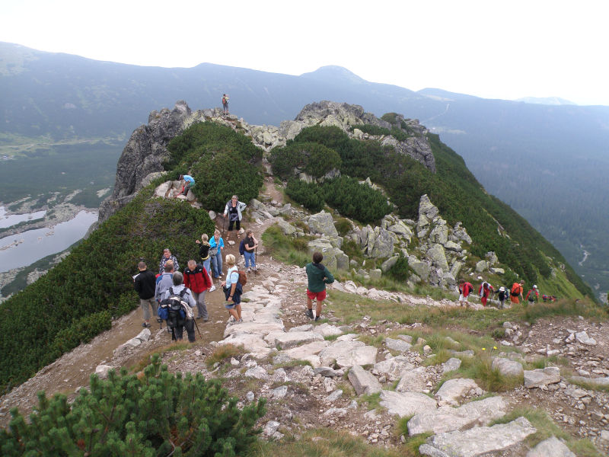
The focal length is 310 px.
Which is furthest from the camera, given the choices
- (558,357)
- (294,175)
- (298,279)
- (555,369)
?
(294,175)

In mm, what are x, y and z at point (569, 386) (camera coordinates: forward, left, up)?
(4980, -4185, -2499)

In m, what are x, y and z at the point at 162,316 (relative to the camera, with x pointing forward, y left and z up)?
(7.77, 3.50, -2.17)

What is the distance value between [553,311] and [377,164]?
26.8 m

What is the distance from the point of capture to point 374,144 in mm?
35844

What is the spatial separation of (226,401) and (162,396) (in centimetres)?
82

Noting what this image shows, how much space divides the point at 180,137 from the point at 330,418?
98.3ft

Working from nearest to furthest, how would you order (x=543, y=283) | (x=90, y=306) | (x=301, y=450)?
(x=301, y=450), (x=90, y=306), (x=543, y=283)

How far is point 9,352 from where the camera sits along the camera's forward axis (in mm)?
10773

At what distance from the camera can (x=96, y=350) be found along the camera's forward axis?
9.39 metres

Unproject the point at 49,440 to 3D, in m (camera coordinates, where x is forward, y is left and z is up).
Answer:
(2.78, 2.25, -1.87)

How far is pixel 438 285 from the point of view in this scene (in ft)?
67.8

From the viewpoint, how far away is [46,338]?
35.5ft

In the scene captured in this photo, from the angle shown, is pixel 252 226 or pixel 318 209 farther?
pixel 318 209

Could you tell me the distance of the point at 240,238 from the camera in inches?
637

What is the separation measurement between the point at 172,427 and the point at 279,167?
85.0 feet

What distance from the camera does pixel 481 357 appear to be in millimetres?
6000

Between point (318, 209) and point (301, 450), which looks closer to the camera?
point (301, 450)

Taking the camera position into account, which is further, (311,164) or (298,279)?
(311,164)

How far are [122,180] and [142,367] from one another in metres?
31.7

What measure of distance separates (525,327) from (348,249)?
12687mm

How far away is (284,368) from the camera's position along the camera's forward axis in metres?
6.45

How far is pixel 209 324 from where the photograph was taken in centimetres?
976
